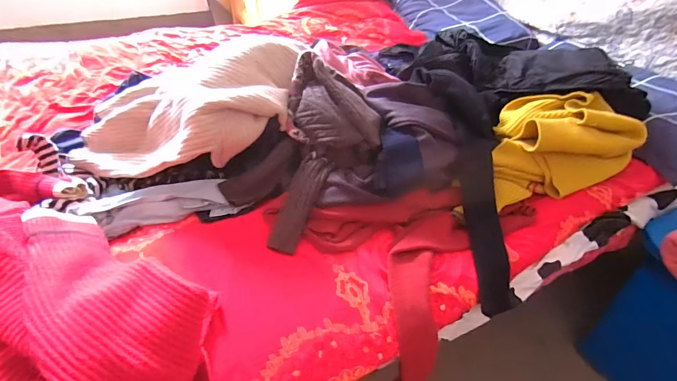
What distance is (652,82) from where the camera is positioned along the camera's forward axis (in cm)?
97.9

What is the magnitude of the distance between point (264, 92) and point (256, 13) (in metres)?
1.400

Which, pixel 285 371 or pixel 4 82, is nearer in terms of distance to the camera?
pixel 285 371

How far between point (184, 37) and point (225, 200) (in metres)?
0.817

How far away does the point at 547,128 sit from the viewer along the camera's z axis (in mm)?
701

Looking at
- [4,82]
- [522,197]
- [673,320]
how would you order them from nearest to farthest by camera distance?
1. [522,197]
2. [673,320]
3. [4,82]

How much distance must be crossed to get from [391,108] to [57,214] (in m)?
0.635

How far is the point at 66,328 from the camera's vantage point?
42.6cm

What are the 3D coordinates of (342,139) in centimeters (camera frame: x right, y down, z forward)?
(0.8, -9.7, 71.2)

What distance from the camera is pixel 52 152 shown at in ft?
2.528

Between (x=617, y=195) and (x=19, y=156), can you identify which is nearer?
(x=617, y=195)

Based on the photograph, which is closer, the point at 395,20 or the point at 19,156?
the point at 19,156

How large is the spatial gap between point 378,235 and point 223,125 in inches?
13.73

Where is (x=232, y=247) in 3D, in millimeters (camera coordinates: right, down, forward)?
(-184, 99, 648)

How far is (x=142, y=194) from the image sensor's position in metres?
0.733

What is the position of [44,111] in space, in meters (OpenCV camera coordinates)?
(-0.763, -0.206, 0.966)

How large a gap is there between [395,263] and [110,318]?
1.338 ft

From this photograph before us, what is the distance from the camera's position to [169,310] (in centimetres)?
43.8

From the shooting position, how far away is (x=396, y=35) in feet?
4.612

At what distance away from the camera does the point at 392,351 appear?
22.08 inches

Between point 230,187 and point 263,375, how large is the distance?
0.384 metres

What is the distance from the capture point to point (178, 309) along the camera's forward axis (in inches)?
17.21

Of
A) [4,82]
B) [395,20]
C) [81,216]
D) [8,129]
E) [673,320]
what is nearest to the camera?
[81,216]
